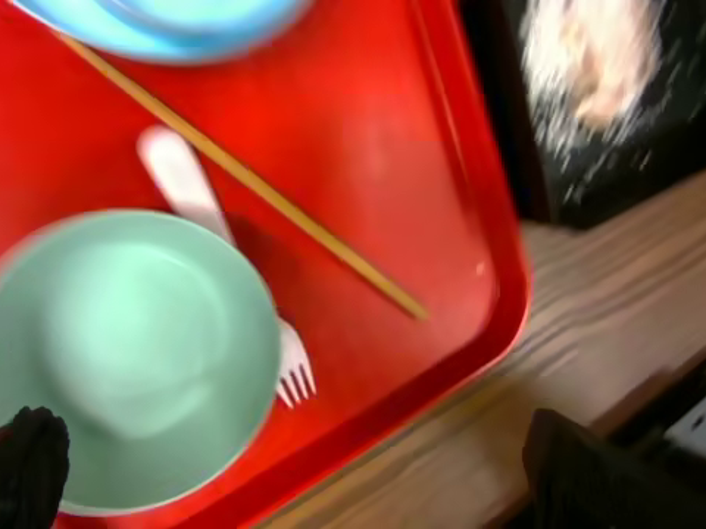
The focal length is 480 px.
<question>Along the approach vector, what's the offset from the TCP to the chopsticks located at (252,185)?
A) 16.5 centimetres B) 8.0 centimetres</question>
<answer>A) 16.5 centimetres</answer>
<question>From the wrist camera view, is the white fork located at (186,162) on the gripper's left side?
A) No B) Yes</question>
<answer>B) Yes</answer>
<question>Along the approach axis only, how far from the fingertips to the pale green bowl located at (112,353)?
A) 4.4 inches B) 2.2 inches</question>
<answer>A) 4.4 inches</answer>
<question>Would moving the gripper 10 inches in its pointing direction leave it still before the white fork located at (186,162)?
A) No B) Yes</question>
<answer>A) No</answer>
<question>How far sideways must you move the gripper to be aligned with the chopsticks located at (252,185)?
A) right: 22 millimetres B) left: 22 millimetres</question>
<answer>B) left: 22 millimetres</answer>
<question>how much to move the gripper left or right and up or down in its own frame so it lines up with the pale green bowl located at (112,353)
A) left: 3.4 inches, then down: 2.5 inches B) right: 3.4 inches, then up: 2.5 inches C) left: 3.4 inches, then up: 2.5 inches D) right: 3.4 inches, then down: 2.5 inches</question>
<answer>A) left: 3.4 inches, then down: 2.5 inches</answer>
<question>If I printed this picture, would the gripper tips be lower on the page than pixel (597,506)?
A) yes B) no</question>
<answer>B) no</answer>
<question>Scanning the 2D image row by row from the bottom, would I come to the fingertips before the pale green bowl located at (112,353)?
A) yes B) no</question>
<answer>A) yes</answer>
